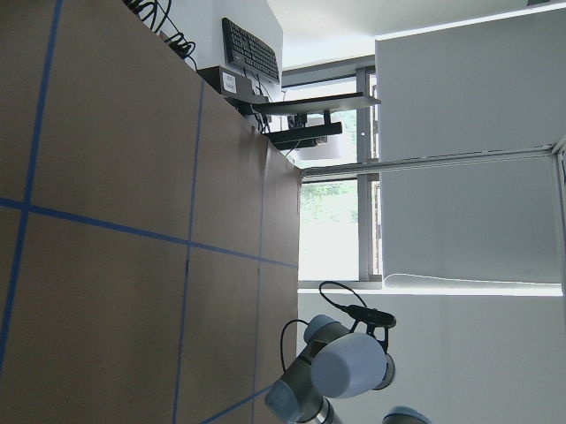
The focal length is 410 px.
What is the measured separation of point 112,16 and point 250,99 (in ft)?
2.208

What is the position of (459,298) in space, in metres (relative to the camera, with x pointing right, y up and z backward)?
(1.014, -0.486, -2.360)

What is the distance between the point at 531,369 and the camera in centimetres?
218.4

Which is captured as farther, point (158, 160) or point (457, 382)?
point (457, 382)

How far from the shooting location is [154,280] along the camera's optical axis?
0.781 m

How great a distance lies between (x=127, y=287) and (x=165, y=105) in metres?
0.371

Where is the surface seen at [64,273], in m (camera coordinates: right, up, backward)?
(-0.313, -0.086, -0.587)

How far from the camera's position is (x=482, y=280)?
2334 millimetres

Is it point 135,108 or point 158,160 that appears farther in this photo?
point 158,160

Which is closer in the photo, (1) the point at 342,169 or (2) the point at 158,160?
(2) the point at 158,160

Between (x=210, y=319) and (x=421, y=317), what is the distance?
1.790m

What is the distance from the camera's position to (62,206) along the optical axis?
59.0cm

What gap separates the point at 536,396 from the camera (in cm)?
215.8

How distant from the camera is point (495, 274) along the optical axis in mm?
2315

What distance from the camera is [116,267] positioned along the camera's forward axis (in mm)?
686

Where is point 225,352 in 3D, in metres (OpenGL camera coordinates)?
(-0.146, -0.350, -1.032)

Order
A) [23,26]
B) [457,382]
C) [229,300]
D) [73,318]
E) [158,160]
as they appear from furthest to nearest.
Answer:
1. [457,382]
2. [229,300]
3. [158,160]
4. [73,318]
5. [23,26]

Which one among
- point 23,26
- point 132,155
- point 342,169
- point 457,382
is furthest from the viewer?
point 457,382

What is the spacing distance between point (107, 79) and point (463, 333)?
2.288m

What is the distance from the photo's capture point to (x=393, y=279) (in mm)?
2515

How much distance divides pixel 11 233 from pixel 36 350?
0.519 ft

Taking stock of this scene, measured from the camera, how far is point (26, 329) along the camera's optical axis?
52.8cm

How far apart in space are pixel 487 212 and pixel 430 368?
963mm
